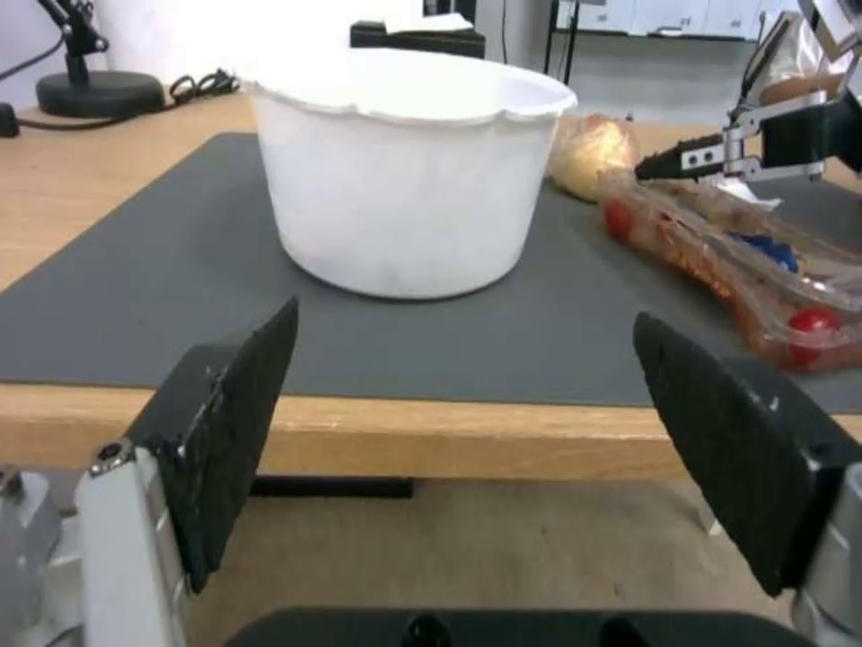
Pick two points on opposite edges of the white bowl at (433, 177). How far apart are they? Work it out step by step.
Physical span ≈ 17.4 cm
Edge pixels: (264, 161), (538, 187)
Span in the image = √((538 - 264)² + (187 - 161)²) = 275 px
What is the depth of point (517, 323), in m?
0.273
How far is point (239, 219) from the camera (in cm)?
34.8
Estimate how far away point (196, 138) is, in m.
0.508
